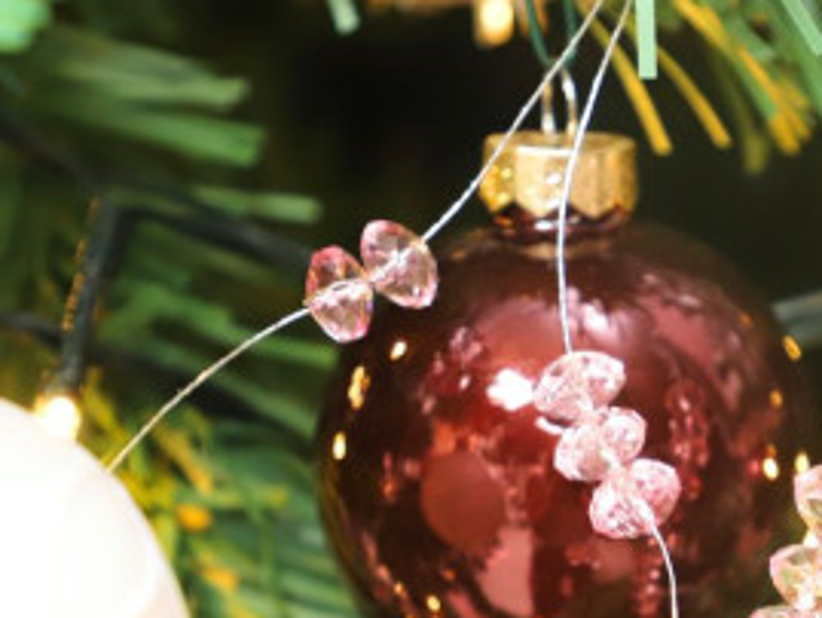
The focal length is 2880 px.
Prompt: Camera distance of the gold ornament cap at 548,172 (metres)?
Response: Depth: 0.359 metres.

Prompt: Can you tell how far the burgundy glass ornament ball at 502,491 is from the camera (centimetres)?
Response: Somewhere near 34.7 centimetres.

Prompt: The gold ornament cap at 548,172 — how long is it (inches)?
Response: Best guess, 0.7 inches.

